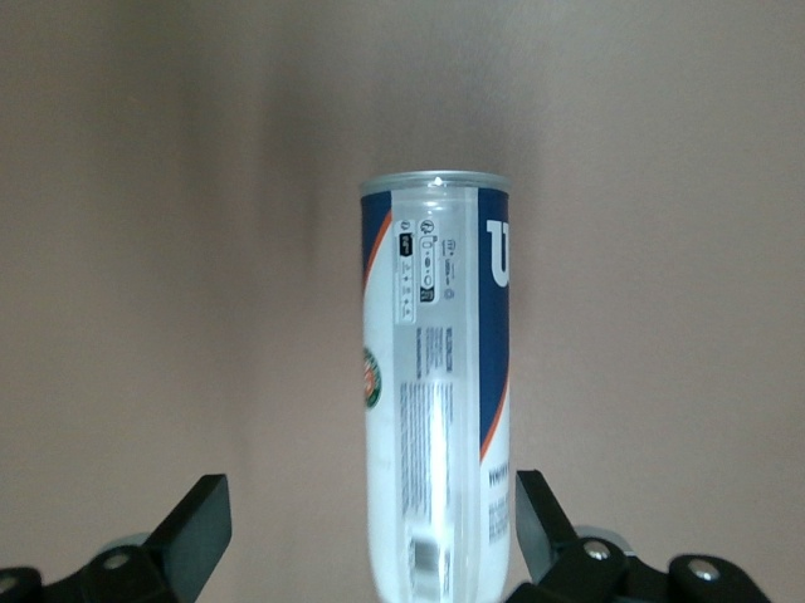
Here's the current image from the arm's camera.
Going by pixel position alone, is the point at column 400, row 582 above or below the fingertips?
below
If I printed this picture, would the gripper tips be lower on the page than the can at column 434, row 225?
yes
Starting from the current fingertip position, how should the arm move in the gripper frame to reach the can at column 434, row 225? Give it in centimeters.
2.1 right, then 8.6 up, then 1.9 forward
